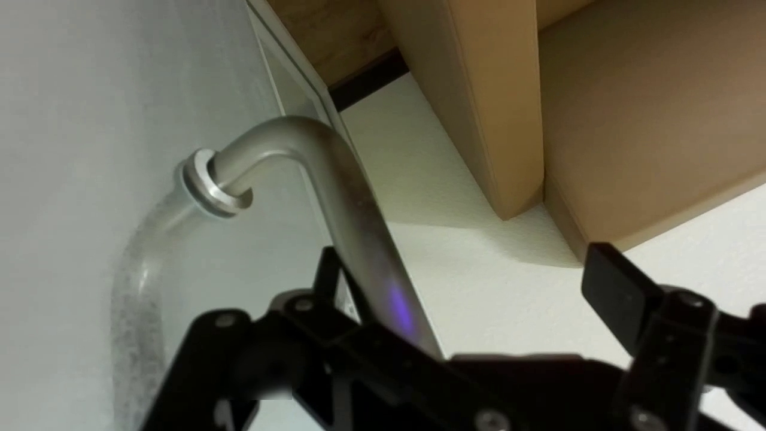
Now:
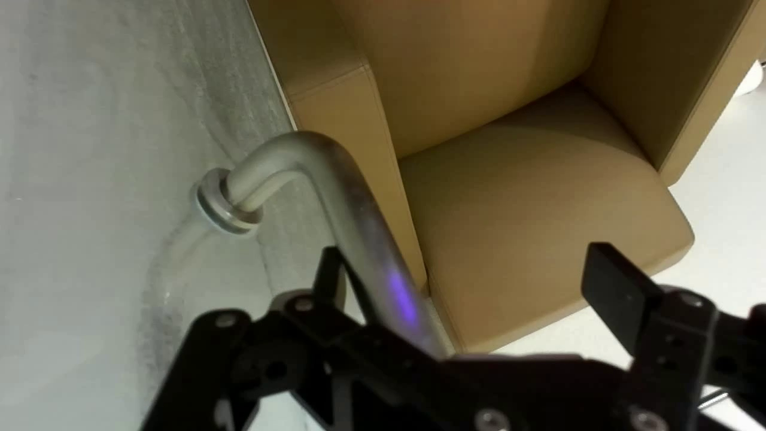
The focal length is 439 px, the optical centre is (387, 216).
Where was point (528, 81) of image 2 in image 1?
out of view
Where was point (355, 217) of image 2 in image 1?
moved
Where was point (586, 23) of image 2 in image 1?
out of view
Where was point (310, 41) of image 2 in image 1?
out of view
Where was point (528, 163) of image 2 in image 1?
[657, 29]
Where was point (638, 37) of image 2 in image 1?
out of view
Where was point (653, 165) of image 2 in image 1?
out of view
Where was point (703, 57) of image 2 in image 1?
out of view
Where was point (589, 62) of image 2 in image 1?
out of view
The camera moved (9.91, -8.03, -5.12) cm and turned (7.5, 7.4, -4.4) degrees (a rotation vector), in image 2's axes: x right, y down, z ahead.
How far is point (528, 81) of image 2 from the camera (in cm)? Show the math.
Match in image 1: out of view, so can't triangulate
Depth by eye ≈ 89.4 cm
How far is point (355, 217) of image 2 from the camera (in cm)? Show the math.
Match in image 1: it moved, so can't triangulate
Depth by eye ≈ 14.9 cm
